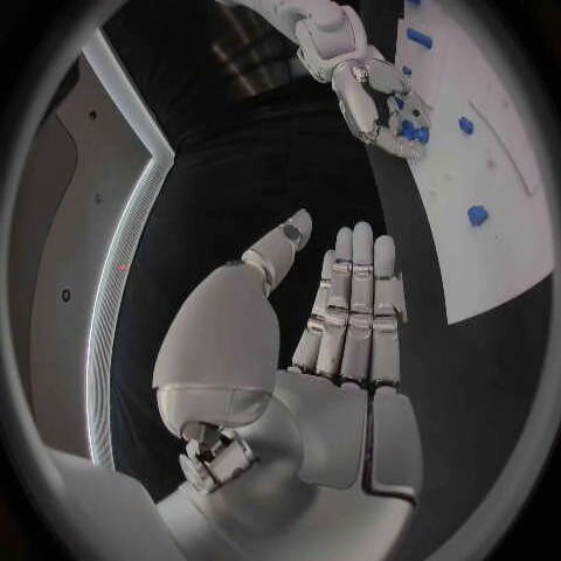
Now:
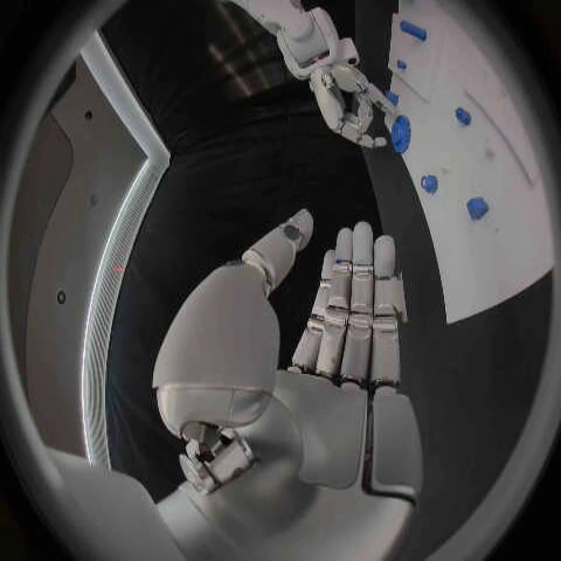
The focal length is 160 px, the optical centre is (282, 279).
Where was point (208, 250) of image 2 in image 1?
[212, 250]
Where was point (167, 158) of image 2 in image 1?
[172, 157]
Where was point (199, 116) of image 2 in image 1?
[203, 116]
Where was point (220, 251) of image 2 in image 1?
[224, 251]
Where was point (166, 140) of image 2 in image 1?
[170, 139]
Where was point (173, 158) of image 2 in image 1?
[177, 157]
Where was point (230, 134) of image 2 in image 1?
[234, 134]
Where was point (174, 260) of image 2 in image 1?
[178, 258]
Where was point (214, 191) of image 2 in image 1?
[218, 190]
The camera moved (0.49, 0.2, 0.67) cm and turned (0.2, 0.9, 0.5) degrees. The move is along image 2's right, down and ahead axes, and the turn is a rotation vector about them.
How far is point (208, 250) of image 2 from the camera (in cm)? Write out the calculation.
Match in image 1: (212, 250)
Lens distortion: small
Corrected for the turn = (212, 250) rotated by (-0.2, -0.9, -0.5) degrees = (209, 251)
Shift in x = 209 - 208 = 1 px, too small to triangulate
Depth by eye ≈ 77.9 cm
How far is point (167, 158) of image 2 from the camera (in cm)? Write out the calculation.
Match in image 1: (172, 157)
Lens distortion: too large to triangulate
Depth by eye ≈ 123.3 cm
